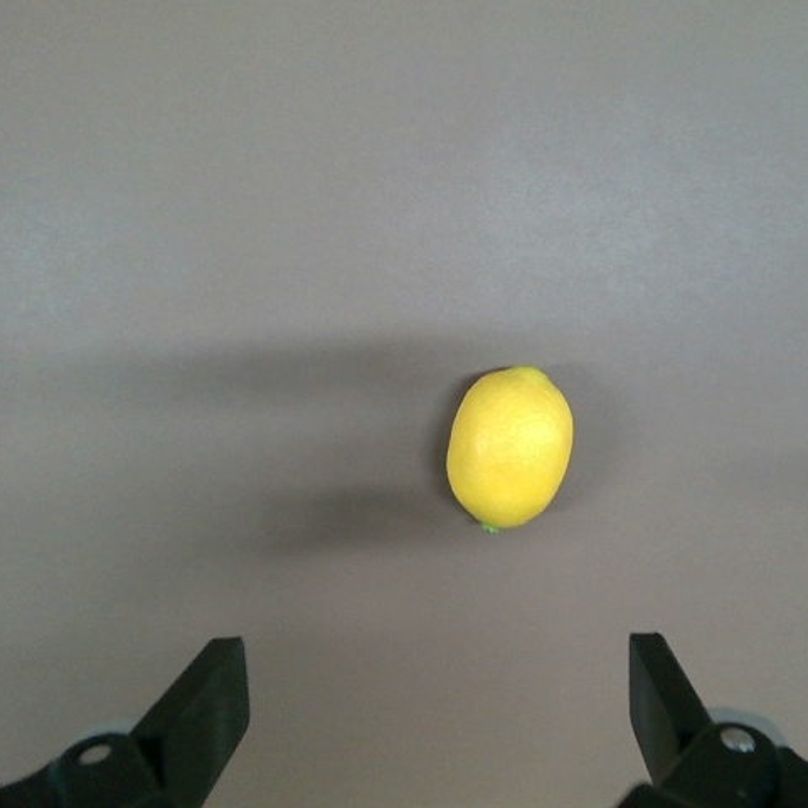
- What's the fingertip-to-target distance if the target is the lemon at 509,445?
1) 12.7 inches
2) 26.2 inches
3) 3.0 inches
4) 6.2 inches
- 4)
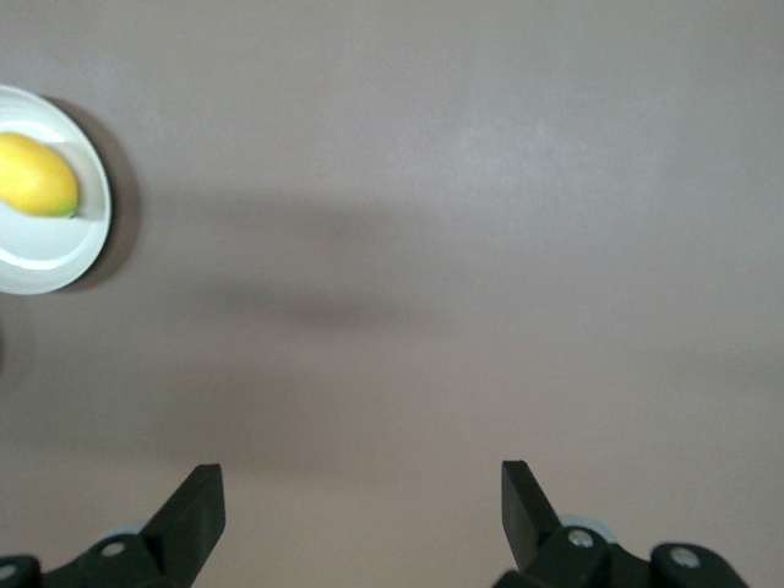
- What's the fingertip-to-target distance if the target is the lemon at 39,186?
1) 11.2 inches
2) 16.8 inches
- 2)
